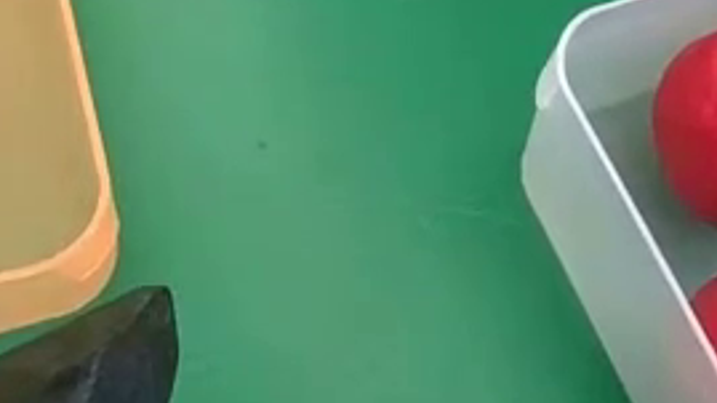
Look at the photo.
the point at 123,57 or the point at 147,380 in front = the point at 147,380
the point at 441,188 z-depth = 26.9 centimetres
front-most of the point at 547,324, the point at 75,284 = the point at 75,284
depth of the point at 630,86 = 27.0 centimetres
